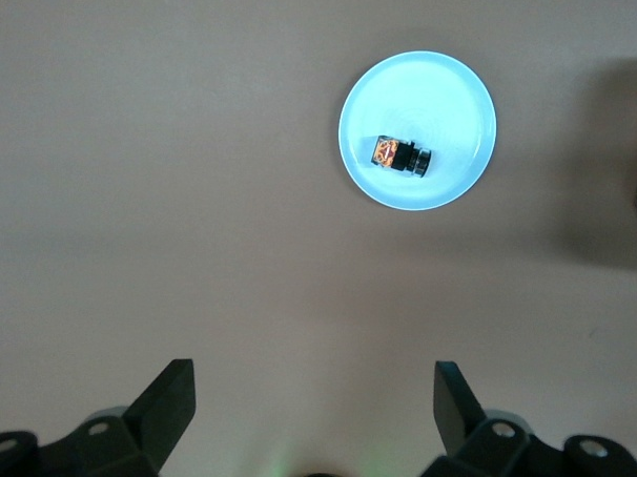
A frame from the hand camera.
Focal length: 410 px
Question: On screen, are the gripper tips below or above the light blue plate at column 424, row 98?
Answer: below

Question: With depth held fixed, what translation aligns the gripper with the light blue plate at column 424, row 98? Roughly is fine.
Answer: 4 in right and 7 in up

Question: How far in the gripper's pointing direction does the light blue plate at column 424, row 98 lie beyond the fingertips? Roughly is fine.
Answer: 13 in

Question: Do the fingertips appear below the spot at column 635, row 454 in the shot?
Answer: no

